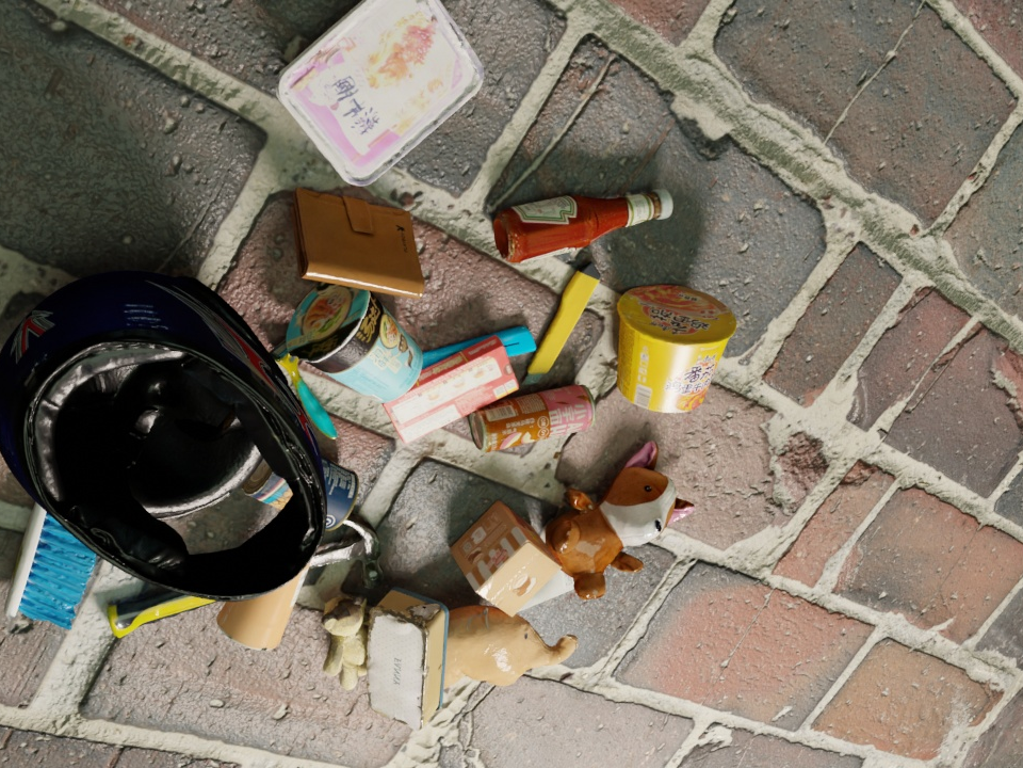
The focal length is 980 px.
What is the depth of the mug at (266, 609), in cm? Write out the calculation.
Opposite edges: (218, 614), (307, 572)
Real size: about 11.2 cm
Size in pixels = sqrt((307 - 218)^2 + (614 - 572)^2) = 98 px
Depth = focal length * real size / size in pixels = 980 * 11.2 / 98 = 112.0 cm
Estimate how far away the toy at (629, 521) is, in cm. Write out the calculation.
Opposite edges: (556, 558), (674, 484)
Real size: about 18.1 cm
Size in pixels = sqrt((674 - 556)^2 + (558 - 484)^2) = 139 px
Depth = focal length * real size / size in pixels = 980 * 18.1 / 139 = 127.6 cm
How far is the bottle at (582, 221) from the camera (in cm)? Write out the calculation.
Opposite edges: (494, 238), (673, 201)
Real size: about 20.3 cm
Size in pixels = sqrt((673 - 494)^2 + (238 - 201)^2) = 183 px
Depth = focal length * real size / size in pixels = 980 * 20.3 / 183 = 108.7 cm
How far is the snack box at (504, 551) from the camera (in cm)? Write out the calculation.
Opposite edges: (492, 504), (560, 595)
Real size: about 14.5 cm
Size in pixels = sqrt((560 - 492)^2 + (595 - 504)^2) = 114 px
Depth = focal length * real size / size in pixels = 980 * 14.5 / 114 = 124.6 cm
